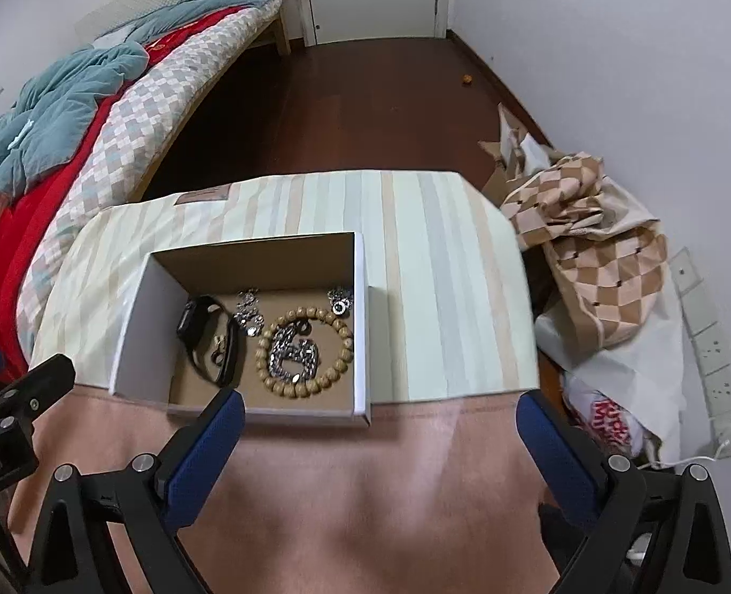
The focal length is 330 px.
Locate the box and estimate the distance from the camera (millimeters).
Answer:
[131, 320], 200 millimeters

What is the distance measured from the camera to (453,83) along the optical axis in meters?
1.285

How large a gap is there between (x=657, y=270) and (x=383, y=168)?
32.81 inches

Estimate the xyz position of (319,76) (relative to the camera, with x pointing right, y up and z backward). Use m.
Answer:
(-0.243, 1.113, -1.390)

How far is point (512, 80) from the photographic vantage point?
1072 millimetres

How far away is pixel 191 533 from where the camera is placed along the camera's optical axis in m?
0.183

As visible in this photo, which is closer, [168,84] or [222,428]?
[222,428]

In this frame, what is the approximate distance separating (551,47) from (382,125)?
27.53 inches

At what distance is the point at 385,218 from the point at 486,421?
0.199m

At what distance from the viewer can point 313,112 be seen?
1.208 meters

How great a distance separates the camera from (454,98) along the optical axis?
1215mm

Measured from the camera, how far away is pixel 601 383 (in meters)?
0.486

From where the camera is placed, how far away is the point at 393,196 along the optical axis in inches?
12.45

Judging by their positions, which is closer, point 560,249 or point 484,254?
point 484,254

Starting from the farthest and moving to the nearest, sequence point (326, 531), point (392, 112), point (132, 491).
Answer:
point (392, 112), point (326, 531), point (132, 491)

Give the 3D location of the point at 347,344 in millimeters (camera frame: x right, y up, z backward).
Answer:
(-14, -36, -246)

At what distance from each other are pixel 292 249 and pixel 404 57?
5.932 feet

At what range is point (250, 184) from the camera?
348 millimetres
